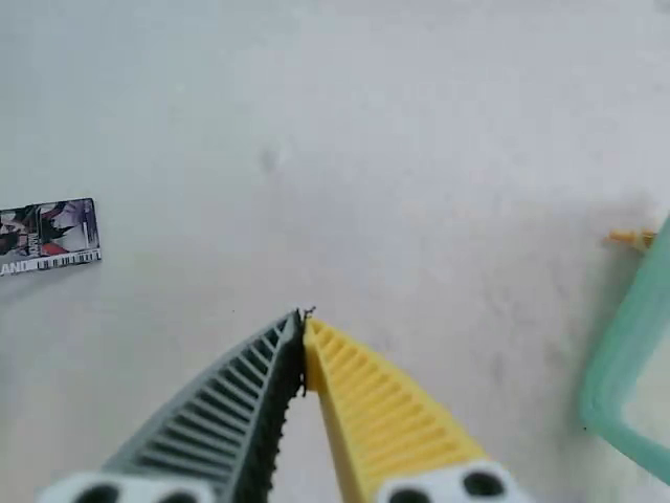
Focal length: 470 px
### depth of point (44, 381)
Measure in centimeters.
29.9 centimeters

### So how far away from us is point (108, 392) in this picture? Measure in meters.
0.289 meters

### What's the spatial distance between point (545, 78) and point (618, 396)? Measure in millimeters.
195 millimeters

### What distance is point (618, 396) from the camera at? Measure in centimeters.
23.8 centimeters

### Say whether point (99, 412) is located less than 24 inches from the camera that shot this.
Yes

